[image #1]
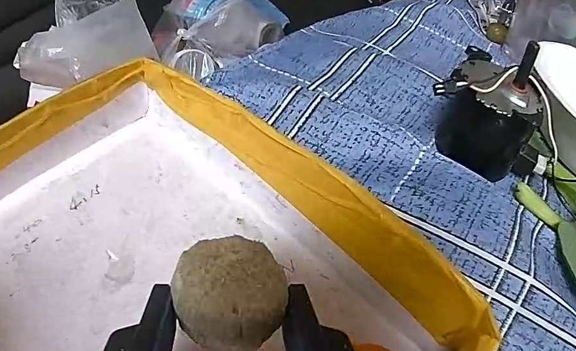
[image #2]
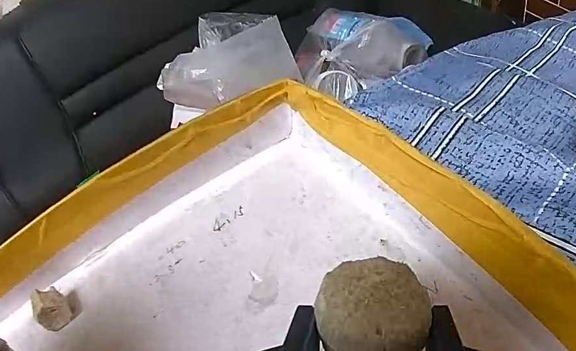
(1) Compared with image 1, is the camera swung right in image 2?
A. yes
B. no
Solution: B
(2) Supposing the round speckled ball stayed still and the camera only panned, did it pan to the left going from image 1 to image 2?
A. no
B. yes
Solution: B
